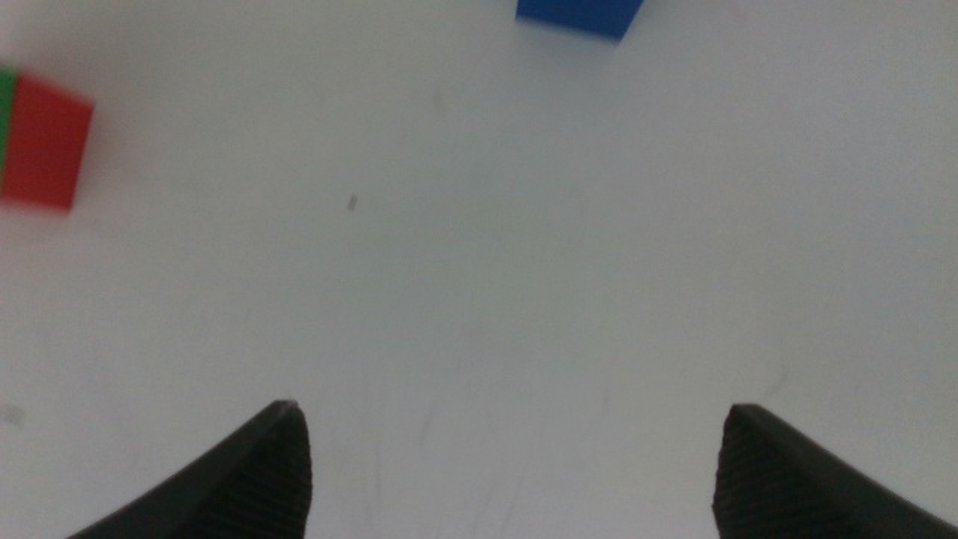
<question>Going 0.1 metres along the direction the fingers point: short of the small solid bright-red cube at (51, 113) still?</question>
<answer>yes</answer>
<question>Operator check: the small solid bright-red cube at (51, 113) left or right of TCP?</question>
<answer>left</answer>
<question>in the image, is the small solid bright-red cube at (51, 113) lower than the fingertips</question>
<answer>no</answer>
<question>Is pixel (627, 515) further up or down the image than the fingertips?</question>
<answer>down</answer>
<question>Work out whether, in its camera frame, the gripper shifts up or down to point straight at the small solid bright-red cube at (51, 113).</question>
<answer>up</answer>
